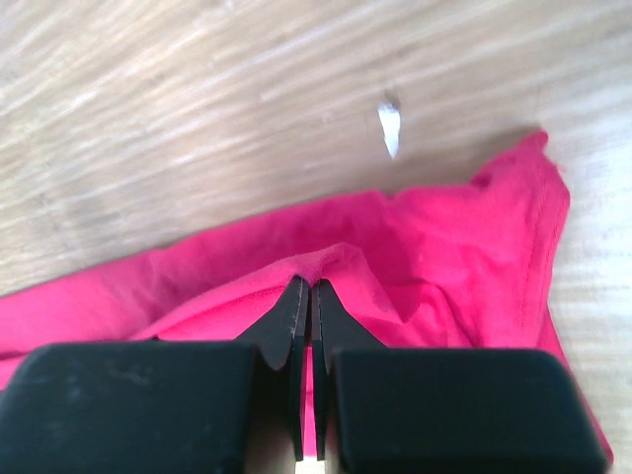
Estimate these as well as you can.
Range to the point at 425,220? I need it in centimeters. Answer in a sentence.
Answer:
Judging by eye, the point at 425,220 is 18.3cm from the camera.
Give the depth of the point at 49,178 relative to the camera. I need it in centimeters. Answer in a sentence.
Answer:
The range from the camera to the point at 49,178 is 31.9cm.
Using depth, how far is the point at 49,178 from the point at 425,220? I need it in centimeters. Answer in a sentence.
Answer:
From the point at 49,178 to the point at 425,220 it is 30.9cm.
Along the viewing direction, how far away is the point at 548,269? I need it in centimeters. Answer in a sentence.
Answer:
In camera coordinates, the point at 548,269 has a depth of 17.1cm.
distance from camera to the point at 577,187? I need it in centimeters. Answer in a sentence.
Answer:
From the viewpoint of this photo, the point at 577,187 is 16.8cm away.
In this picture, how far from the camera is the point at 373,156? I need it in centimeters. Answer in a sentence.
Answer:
From where the picture was taken, the point at 373,156 is about 20.1cm away.
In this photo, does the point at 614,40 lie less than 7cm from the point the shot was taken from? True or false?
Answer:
False.
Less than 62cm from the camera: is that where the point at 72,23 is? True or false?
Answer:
True.
